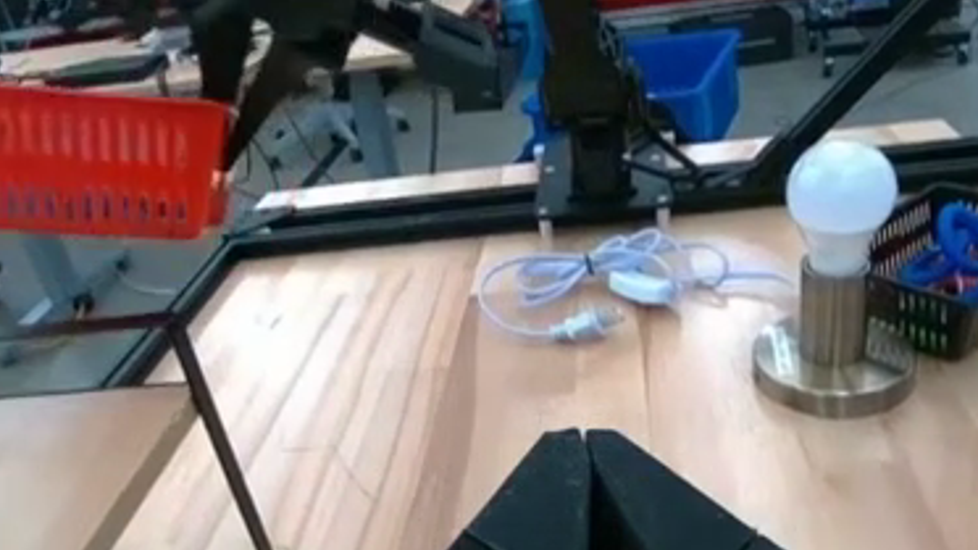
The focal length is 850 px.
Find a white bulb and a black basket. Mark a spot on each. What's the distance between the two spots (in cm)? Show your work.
White bulb: at (845, 185), depth ≈ 46.8 cm
Black basket: at (950, 327), depth ≈ 52.2 cm
Difference in the image plane ≈ 11.7 cm
Depth difference = 52.2 - 46.8 = 5.4 cm
Total distance = sqrt(difference in the image plane^2 + depth difference^2) = sqrt(11.7^2 + 5.4^2) = 12.9 cm
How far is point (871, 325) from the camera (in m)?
0.555
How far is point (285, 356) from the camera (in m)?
0.676
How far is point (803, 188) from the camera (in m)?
0.479
